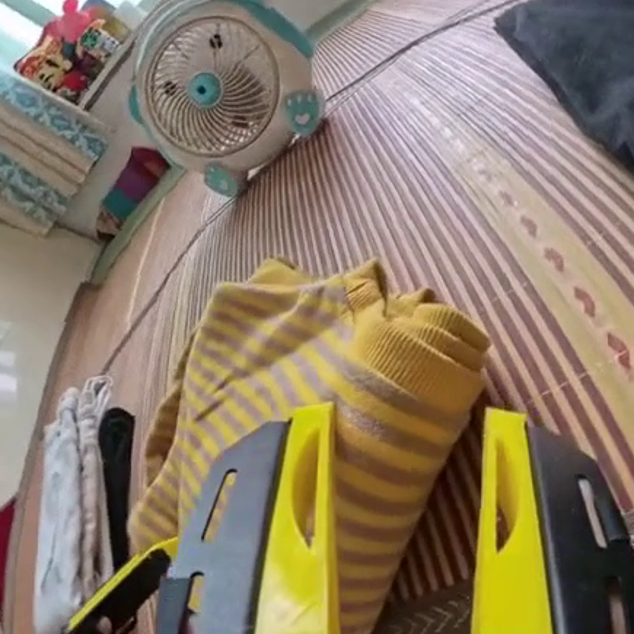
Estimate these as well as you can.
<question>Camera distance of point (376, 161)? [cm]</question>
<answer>Around 56.4 cm.</answer>
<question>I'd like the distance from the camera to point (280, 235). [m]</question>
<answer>Around 0.663 m.</answer>
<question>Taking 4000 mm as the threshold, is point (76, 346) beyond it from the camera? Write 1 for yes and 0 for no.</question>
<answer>0</answer>
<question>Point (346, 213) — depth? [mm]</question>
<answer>Around 551 mm.</answer>
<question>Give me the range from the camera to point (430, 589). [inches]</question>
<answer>Around 8.9 in.</answer>
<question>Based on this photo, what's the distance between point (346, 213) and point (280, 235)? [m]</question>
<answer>Around 0.147 m.</answer>
